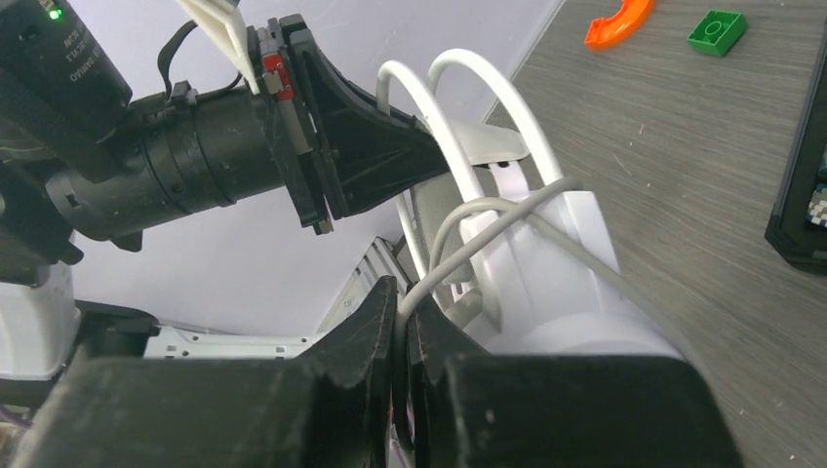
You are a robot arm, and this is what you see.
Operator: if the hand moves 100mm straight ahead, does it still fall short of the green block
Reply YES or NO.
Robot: YES
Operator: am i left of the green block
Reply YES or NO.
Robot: YES
